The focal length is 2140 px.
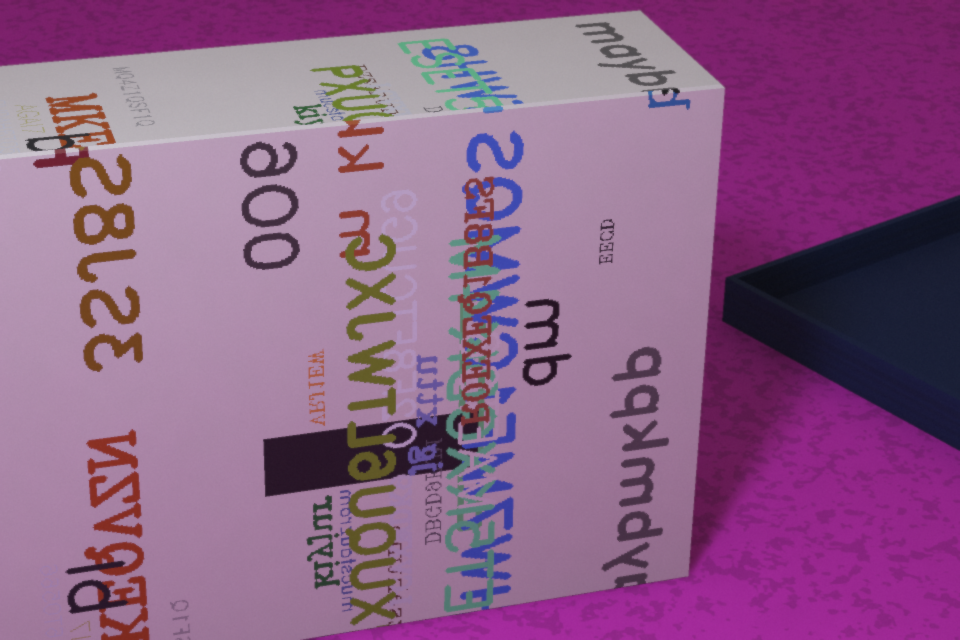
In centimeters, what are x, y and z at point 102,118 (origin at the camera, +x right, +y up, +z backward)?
(-9.4, 5.0, -53.0)

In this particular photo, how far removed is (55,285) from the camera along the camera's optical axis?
0.527 meters

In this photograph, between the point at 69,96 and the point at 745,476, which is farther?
the point at 745,476

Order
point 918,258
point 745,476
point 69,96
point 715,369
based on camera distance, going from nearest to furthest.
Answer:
point 69,96
point 745,476
point 715,369
point 918,258

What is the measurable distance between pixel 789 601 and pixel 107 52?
0.515 m

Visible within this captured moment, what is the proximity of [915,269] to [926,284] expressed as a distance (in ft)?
0.042

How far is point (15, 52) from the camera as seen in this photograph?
100.7 cm

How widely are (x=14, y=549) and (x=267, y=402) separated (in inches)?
2.99

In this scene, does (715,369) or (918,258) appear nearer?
(715,369)

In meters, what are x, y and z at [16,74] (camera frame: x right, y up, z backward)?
(-0.120, 0.064, -0.555)

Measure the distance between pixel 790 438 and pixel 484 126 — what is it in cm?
20.8

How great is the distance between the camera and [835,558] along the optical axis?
25.19 inches

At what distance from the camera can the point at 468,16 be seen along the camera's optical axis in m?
1.062

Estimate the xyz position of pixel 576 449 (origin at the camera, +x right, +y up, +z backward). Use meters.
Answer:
(0.027, -0.036, -0.596)

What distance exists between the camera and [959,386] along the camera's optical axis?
72.9 centimetres

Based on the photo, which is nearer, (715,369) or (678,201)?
(678,201)

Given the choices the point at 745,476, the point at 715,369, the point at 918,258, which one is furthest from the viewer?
the point at 918,258

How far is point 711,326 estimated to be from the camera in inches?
30.37

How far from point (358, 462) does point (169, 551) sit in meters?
0.056

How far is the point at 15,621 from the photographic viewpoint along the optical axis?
1.861ft

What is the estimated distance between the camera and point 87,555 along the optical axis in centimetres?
56.5

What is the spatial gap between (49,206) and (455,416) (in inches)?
5.01

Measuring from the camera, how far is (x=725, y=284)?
76.8cm
